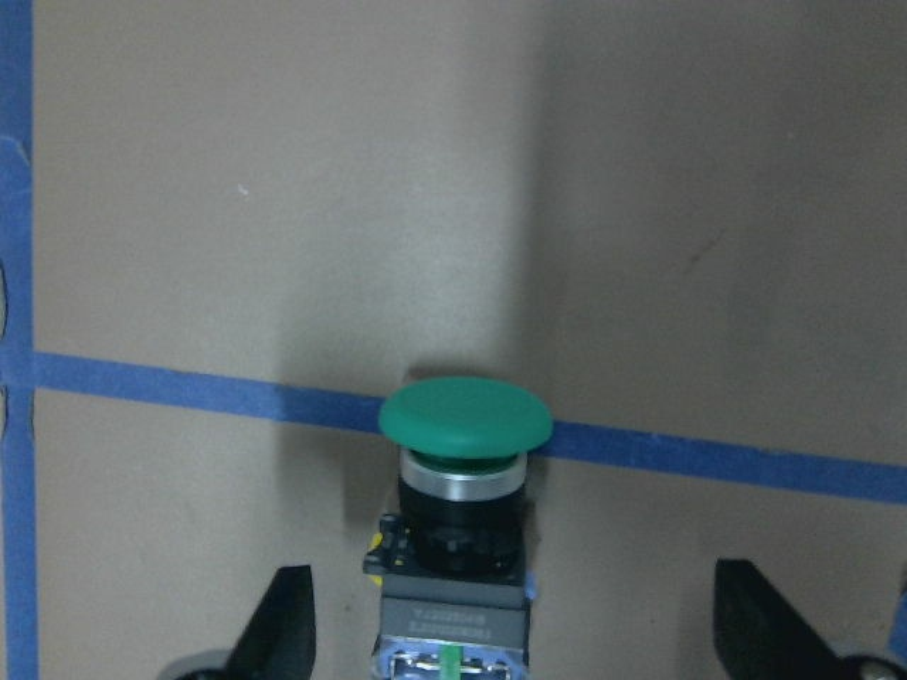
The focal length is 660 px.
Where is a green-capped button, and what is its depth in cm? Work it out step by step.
Position in the image: (440, 417)
Endpoints: (380, 417), (550, 417)
Apparent span = 550 − 380 = 170 px
Real span ≈ 3.8 cm
Depth = focal length × real span / apparent span = 660 × 3.8 / 170 = 14.8 cm
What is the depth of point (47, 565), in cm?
18.4
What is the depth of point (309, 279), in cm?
16.5
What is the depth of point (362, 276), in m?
0.16
